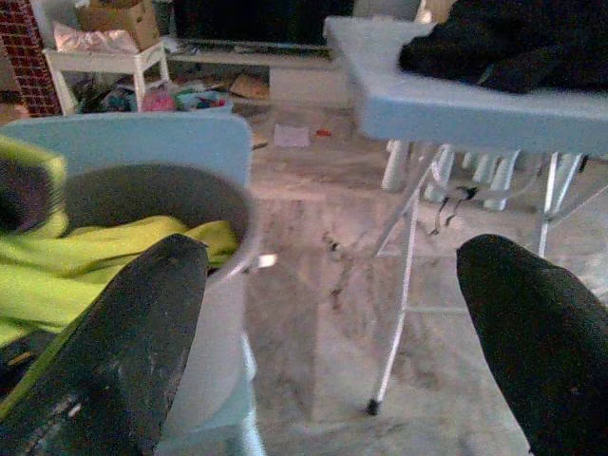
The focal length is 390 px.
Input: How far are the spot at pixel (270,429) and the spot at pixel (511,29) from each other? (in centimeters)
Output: The distance is about 87.7 centimeters.
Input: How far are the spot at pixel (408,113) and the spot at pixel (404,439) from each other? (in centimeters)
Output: The distance is about 77.5 centimeters.
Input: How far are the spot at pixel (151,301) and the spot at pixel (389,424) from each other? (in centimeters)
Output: The distance is about 96.0 centimeters.
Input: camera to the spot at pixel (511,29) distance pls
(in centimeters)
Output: The spot at pixel (511,29) sits about 48.0 centimeters away.
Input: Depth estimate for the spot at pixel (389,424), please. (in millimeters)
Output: Roughly 886 millimeters.
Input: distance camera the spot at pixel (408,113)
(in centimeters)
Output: Its depth is about 38.5 centimeters.
